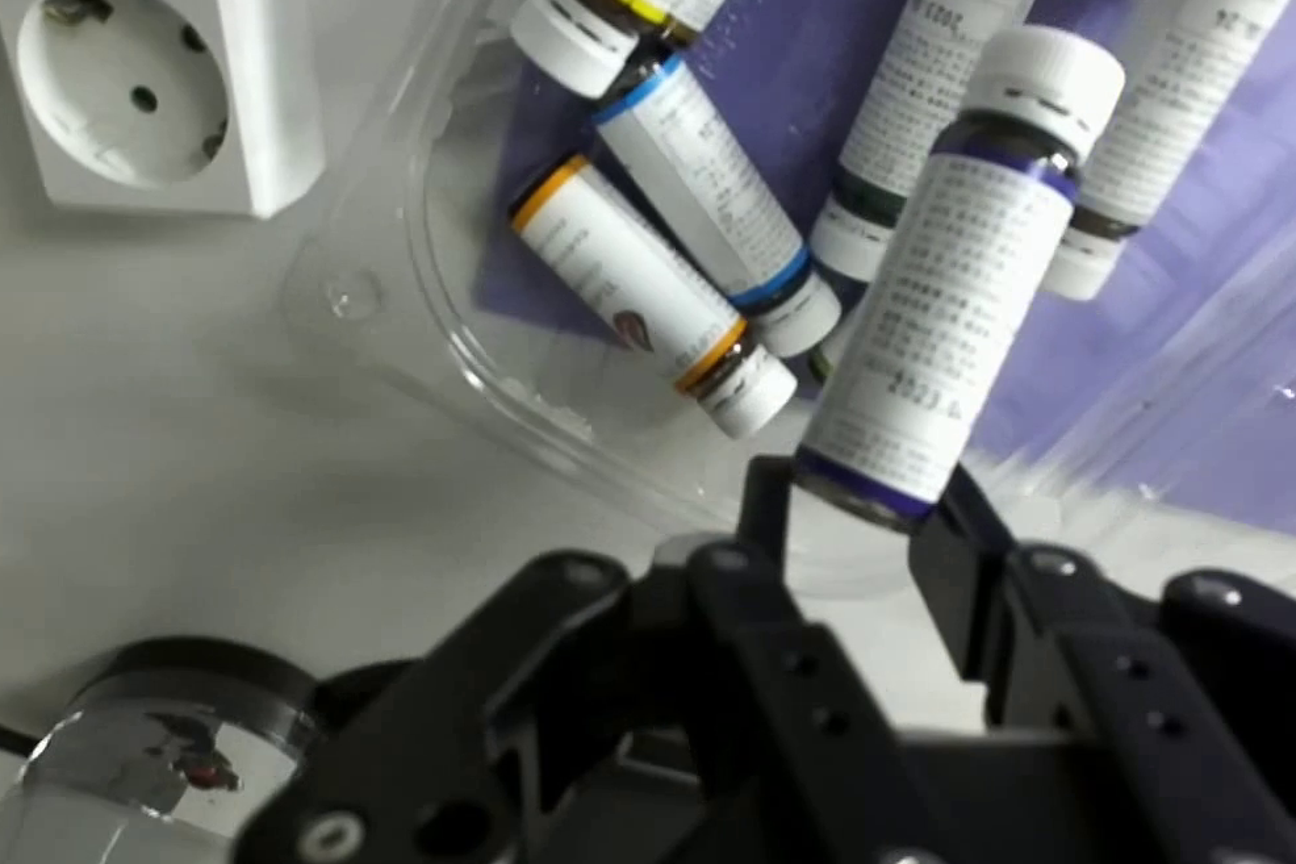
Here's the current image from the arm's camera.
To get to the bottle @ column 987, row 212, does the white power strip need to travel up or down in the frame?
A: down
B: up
A
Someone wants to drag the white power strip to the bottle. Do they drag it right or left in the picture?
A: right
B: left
A
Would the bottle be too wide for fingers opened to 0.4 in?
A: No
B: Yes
B
